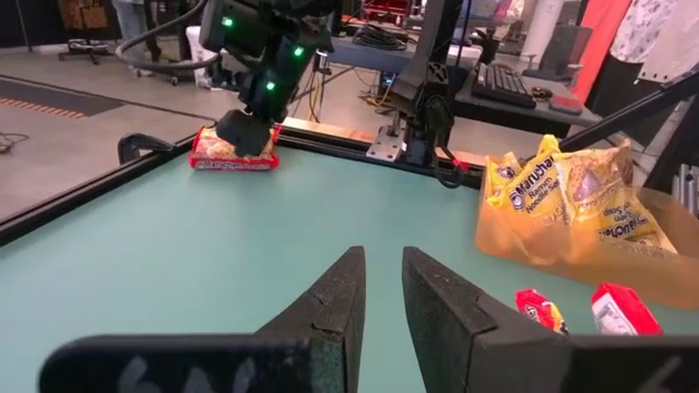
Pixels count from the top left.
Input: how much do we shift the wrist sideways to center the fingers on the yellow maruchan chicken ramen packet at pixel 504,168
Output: right: 18.8 centimetres
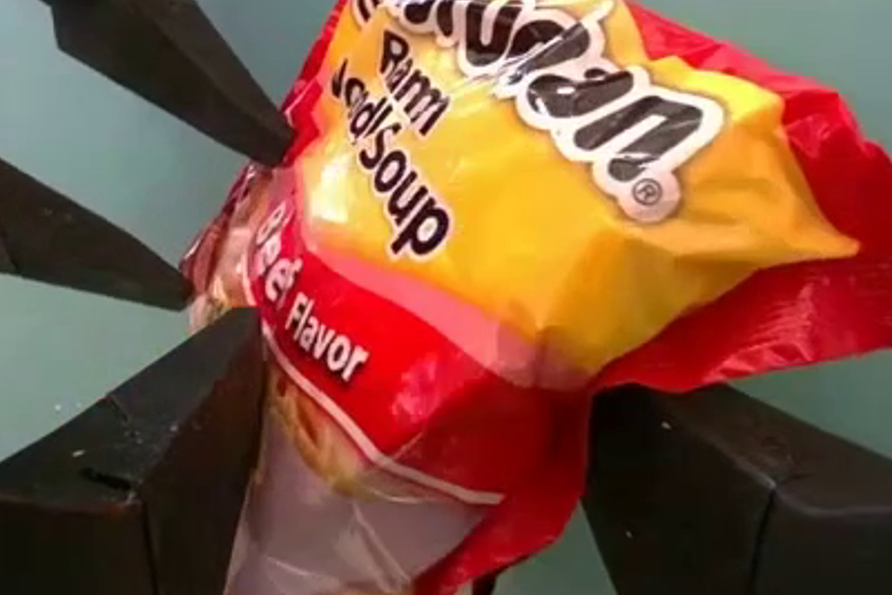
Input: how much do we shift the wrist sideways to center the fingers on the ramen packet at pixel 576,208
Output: right: 1.2 centimetres
